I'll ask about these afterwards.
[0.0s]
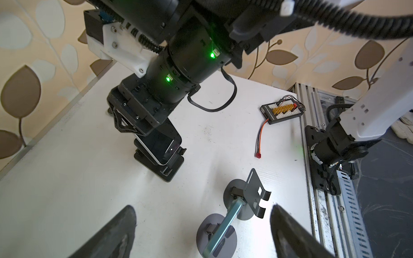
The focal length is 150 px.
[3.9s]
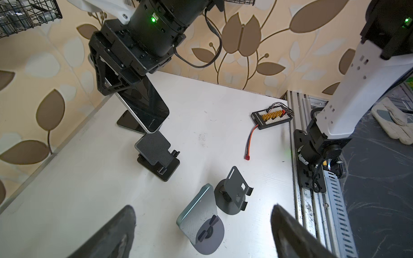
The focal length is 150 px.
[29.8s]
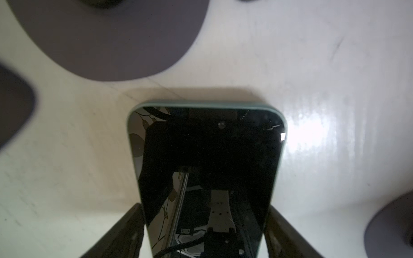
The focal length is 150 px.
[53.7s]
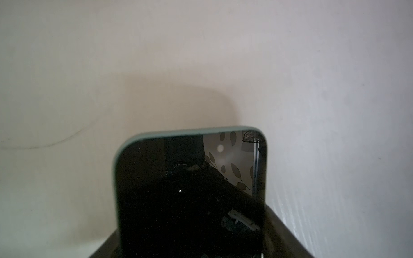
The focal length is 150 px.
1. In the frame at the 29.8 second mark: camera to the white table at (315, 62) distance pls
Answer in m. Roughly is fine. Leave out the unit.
0.07
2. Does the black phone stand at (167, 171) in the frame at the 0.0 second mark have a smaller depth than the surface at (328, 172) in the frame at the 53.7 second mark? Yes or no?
no
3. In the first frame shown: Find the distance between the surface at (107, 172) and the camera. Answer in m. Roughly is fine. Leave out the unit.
0.36
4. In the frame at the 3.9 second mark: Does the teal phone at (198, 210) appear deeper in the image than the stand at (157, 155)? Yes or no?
no
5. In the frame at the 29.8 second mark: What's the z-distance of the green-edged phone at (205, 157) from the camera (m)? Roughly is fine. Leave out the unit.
0.08
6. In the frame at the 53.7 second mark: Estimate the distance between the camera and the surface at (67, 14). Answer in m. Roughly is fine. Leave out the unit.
0.09
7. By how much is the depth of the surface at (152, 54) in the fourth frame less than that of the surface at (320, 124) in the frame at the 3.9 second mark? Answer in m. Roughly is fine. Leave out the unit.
0.28
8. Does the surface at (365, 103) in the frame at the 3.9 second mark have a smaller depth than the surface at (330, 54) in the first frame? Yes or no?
yes
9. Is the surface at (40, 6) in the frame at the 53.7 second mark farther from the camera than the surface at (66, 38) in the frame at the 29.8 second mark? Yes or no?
yes
